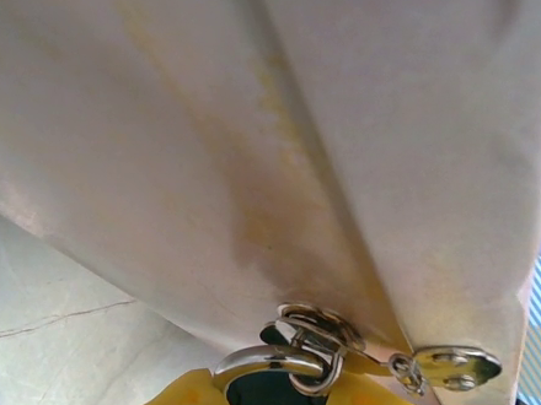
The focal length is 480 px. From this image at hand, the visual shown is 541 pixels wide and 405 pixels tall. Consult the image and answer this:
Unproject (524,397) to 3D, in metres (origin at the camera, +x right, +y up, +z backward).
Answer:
(0.321, -0.247, -0.591)

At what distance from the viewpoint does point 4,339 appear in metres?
0.119

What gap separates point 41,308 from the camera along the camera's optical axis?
0.415 feet

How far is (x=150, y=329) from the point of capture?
0.163 meters

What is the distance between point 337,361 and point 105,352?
9.3 cm

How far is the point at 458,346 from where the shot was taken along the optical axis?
8.1 cm

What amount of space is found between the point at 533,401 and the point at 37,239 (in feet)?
2.138

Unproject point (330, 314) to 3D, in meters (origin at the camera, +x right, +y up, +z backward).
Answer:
(0.011, -0.020, -0.084)

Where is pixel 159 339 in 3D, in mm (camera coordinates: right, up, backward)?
(-39, -48, -167)

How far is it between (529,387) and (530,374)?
15 mm

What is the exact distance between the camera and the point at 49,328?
0.425 ft

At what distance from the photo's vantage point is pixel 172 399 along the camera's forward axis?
7.8cm

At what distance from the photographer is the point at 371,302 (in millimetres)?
76

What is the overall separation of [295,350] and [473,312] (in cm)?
2.9

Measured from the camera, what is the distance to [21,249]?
11.9 cm

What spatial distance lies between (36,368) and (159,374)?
5.1 cm

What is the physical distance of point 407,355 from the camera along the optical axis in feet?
0.283
